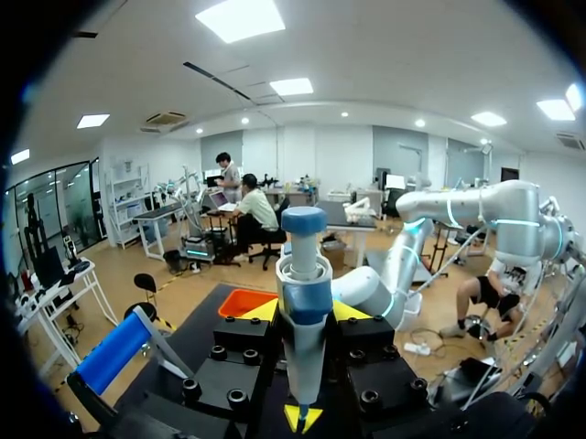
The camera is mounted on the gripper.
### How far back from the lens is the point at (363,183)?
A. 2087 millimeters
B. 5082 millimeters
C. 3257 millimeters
B. 5082 millimeters

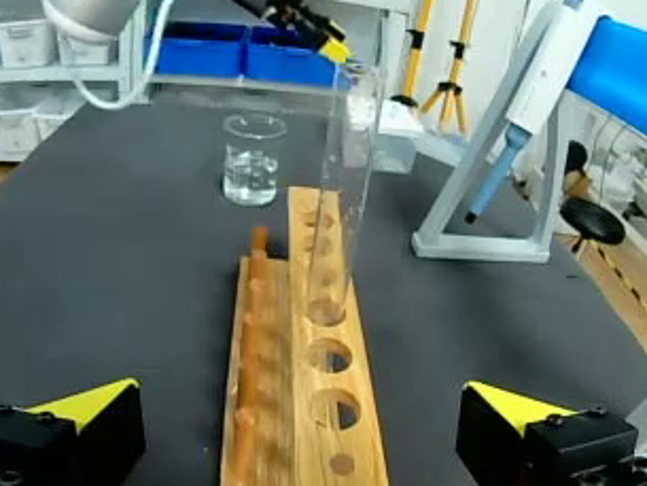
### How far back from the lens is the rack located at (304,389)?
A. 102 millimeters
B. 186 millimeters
B. 186 millimeters

